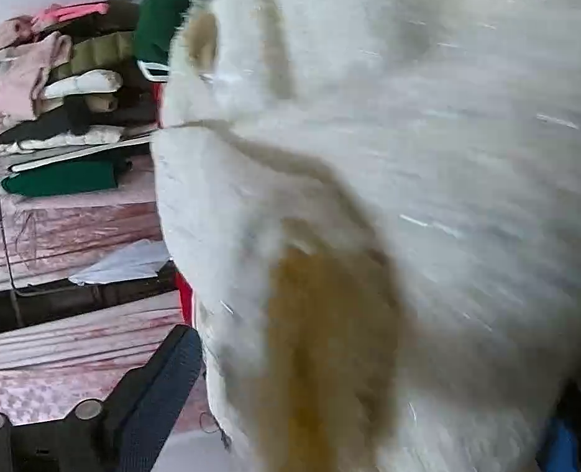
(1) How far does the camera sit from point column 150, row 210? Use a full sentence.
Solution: Seen from the camera, point column 150, row 210 lies at a depth of 1930 millimeters.
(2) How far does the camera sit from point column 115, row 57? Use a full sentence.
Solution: Seen from the camera, point column 115, row 57 lies at a depth of 1703 millimeters.
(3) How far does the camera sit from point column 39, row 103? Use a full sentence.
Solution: Seen from the camera, point column 39, row 103 lies at a depth of 1395 millimeters.
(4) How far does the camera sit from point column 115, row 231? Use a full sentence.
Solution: Seen from the camera, point column 115, row 231 lies at a depth of 1855 millimeters.
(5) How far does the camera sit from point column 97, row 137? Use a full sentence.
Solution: Seen from the camera, point column 97, row 137 lies at a depth of 1552 millimeters.
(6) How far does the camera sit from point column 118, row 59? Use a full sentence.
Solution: Seen from the camera, point column 118, row 59 lies at a depth of 1718 millimeters.
